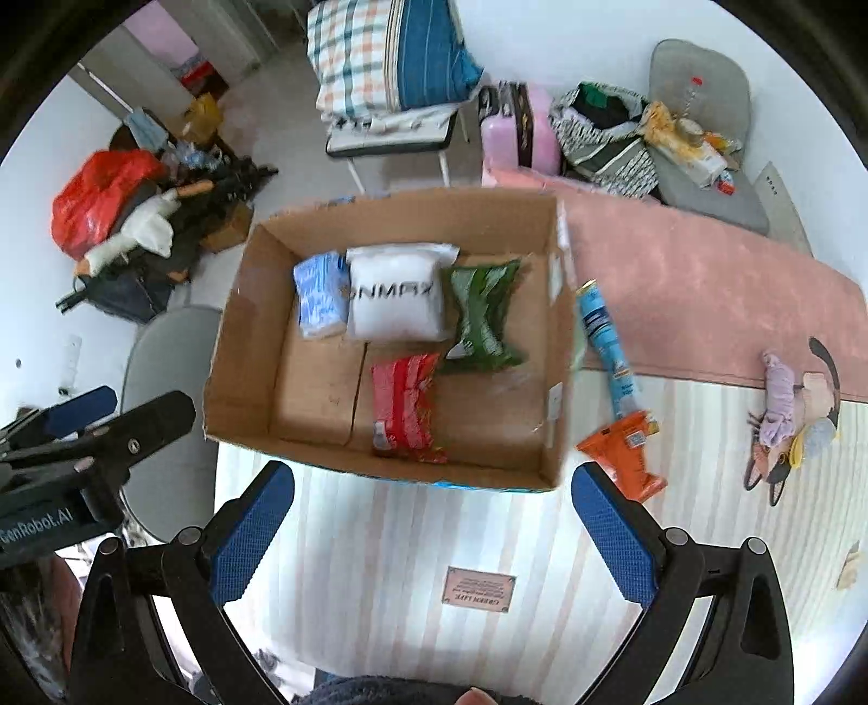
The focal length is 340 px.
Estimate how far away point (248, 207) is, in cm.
152.1
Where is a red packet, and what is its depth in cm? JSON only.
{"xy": [404, 407], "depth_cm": 30.6}
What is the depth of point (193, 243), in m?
1.379
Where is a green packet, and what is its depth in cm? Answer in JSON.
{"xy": [483, 320], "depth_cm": 30.1}
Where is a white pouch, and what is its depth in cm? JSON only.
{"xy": [394, 299], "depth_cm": 32.4}
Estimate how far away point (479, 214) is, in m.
0.313
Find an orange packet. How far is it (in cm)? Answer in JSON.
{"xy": [624, 456], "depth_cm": 27.6}
